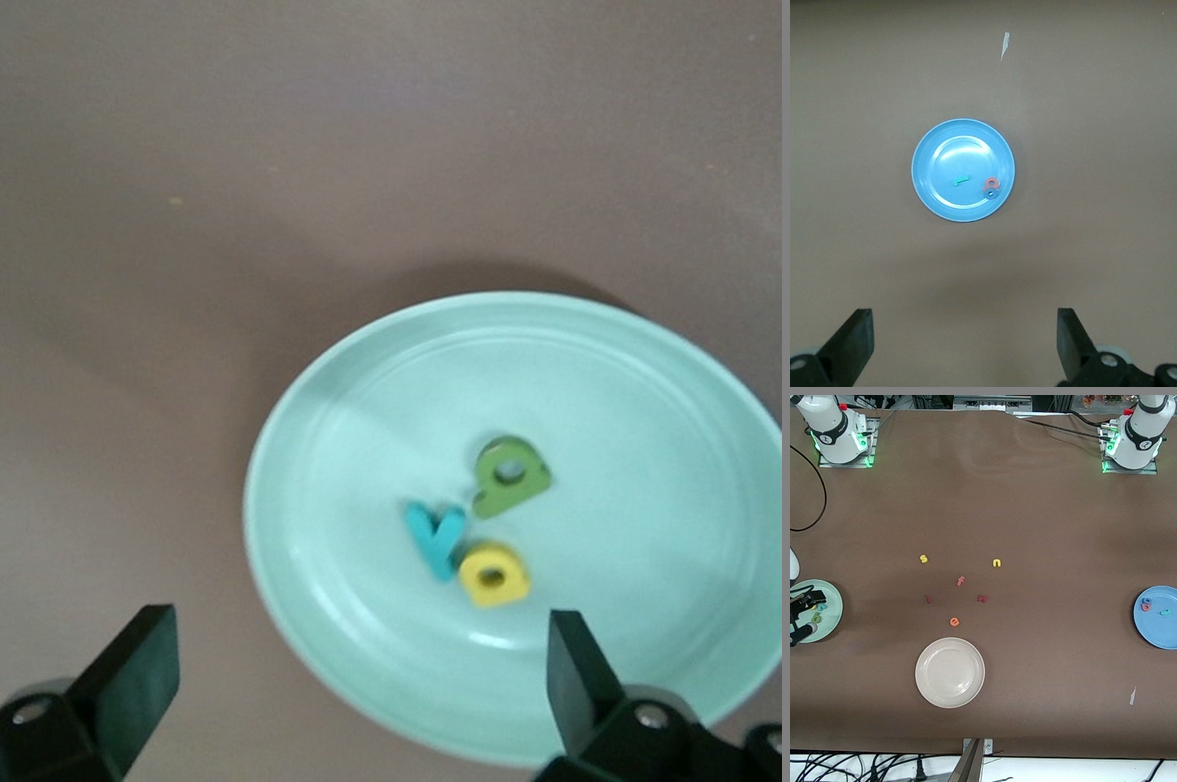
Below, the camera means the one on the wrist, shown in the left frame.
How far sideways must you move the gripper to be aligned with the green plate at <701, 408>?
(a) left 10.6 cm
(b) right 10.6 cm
(b) right 10.6 cm
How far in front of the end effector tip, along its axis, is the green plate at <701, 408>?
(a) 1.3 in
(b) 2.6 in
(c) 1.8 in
(c) 1.8 in
